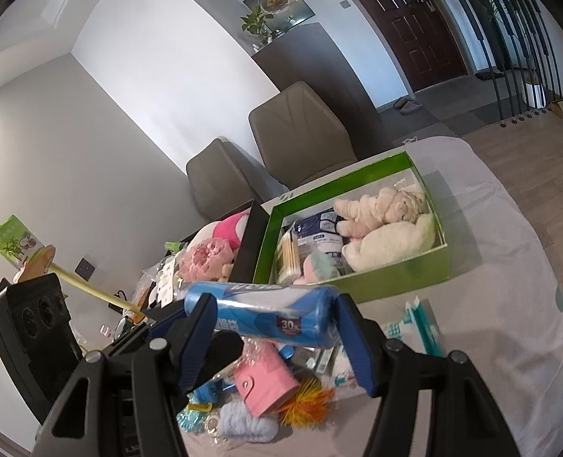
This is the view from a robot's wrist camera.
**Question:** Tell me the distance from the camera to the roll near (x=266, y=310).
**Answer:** about 0.119 metres

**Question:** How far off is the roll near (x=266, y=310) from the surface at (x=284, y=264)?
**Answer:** about 0.225 metres

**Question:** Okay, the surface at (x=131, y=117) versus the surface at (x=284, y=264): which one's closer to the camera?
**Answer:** the surface at (x=284, y=264)

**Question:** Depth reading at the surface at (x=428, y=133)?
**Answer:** about 1.558 metres

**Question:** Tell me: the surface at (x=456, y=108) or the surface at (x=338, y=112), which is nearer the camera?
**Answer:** the surface at (x=338, y=112)

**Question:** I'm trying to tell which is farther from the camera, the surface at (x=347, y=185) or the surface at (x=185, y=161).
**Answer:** the surface at (x=185, y=161)

